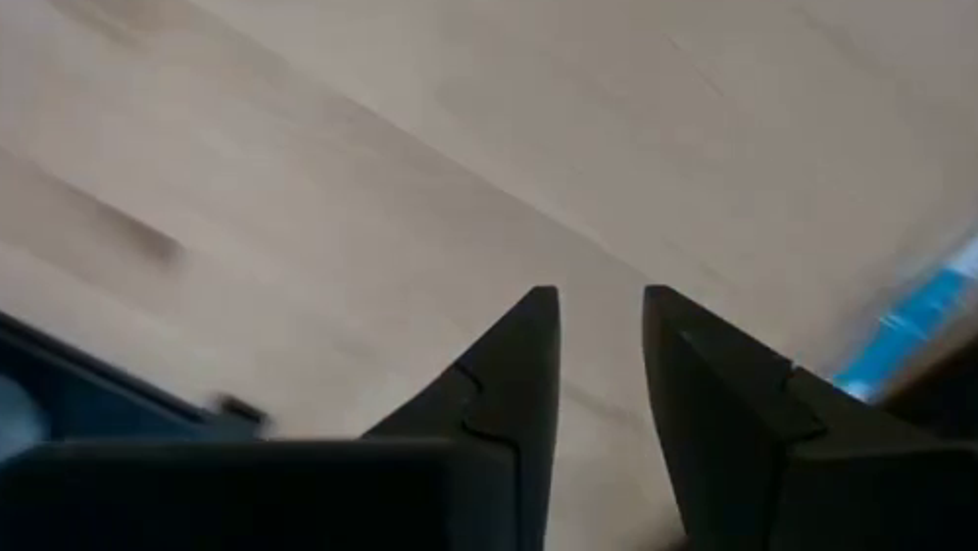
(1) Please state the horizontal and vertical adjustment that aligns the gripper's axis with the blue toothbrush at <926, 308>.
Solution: right by 12.0 cm / down by 5.3 cm
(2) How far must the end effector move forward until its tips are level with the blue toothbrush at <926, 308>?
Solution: 9.2 cm
